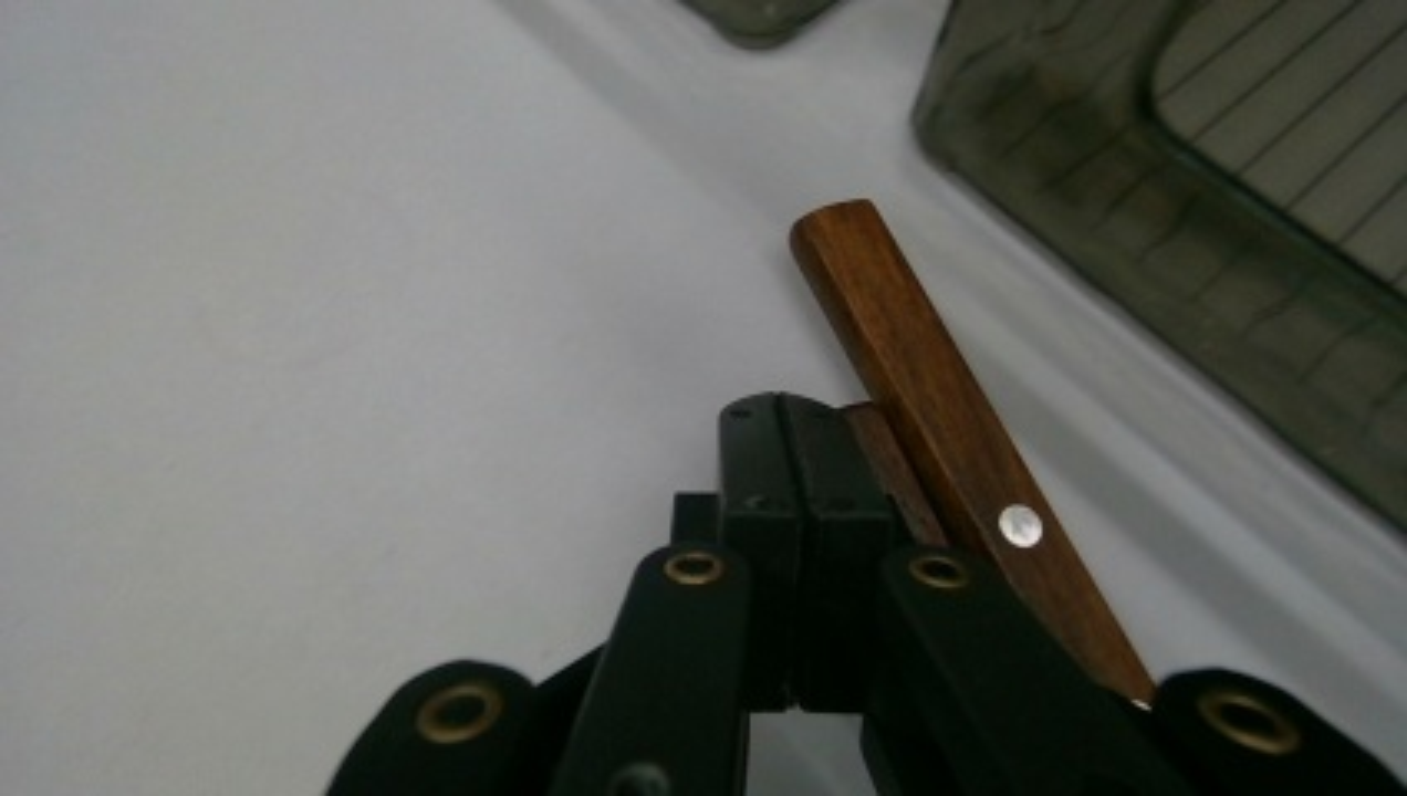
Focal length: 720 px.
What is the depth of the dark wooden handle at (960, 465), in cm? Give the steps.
True size ≈ 1.2 cm
Opposite edges: (924, 487), (1007, 438)
Size in pixels = √((1007 - 924)² + (487 - 438)²) = 96 px
Depth = focal length × true size / size in pixels = 720 × 1.2 / 96 = 9.0 cm
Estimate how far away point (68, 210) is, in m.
0.138
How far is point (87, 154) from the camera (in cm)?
14.4
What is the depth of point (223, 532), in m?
0.110
